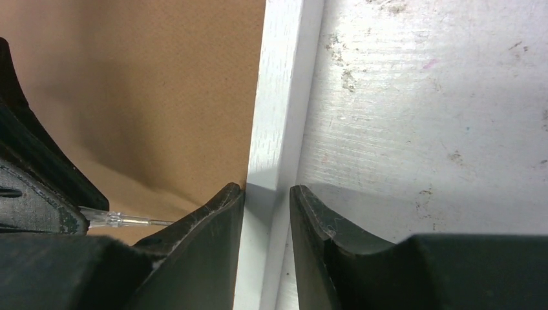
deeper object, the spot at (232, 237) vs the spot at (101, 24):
spot at (101, 24)
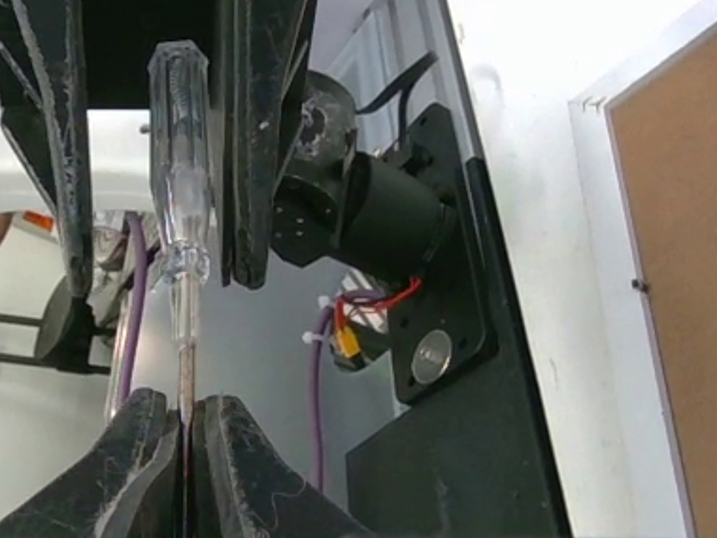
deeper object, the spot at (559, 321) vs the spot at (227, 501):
spot at (559, 321)
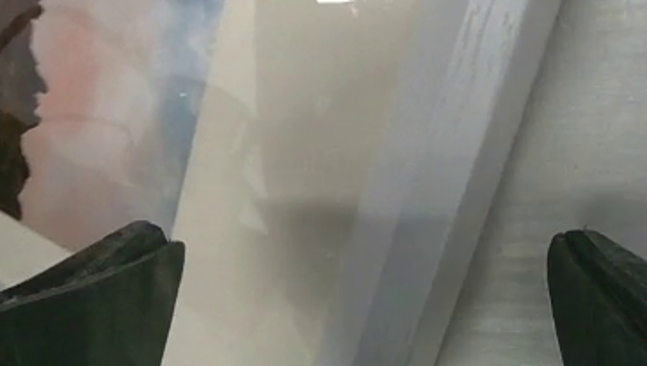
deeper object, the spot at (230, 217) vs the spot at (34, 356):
spot at (230, 217)
